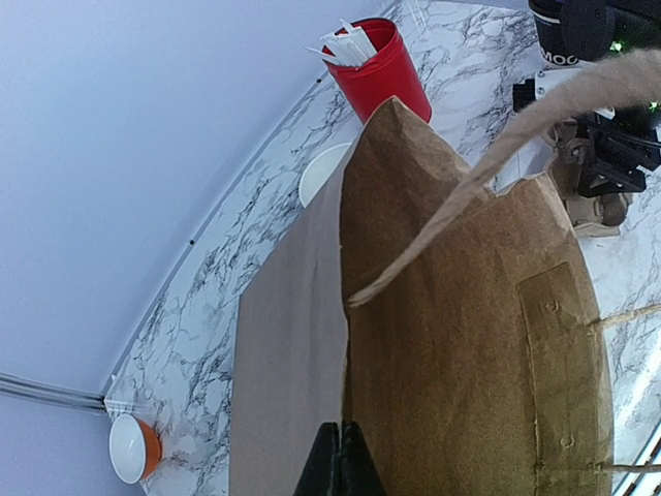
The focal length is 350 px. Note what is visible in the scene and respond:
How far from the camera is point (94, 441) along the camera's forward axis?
51.9cm

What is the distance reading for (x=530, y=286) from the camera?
7.09 inches

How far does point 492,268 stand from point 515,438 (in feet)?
0.347

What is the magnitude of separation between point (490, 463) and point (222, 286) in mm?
458

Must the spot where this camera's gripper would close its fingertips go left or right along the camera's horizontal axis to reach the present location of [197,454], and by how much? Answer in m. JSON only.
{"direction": "left", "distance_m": 0.209}

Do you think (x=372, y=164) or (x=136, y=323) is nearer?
(x=372, y=164)

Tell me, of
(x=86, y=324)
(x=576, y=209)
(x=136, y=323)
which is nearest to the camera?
(x=576, y=209)

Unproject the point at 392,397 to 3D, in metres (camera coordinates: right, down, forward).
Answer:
(0.042, 0.105, 0.242)

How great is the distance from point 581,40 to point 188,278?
2.061 ft

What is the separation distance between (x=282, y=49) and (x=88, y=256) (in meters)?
0.515

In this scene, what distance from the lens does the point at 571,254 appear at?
0.160 metres

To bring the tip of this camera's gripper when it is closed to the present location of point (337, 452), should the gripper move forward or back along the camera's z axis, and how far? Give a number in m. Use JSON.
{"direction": "back", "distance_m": 0.018}

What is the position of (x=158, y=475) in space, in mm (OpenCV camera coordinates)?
(-299, 370, 452)

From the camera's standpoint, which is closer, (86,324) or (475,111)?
(475,111)

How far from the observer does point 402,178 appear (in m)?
0.169

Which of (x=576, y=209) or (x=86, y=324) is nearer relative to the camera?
(x=576, y=209)

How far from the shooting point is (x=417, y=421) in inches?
8.81

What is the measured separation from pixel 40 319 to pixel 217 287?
0.359 metres

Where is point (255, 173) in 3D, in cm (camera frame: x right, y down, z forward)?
(-14.6, -14.7, 60.3)

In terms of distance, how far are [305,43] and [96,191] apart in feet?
1.538

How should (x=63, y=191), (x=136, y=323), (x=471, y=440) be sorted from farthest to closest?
(x=136, y=323) → (x=63, y=191) → (x=471, y=440)

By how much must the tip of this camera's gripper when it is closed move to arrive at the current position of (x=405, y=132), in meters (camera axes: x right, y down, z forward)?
(0.029, -0.107, 0.053)

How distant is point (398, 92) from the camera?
1.313 ft

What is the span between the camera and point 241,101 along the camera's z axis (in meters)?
0.575

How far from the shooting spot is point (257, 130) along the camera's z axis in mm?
629

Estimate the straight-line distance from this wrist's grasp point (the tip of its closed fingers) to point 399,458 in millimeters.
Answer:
170

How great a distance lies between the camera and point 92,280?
0.522m
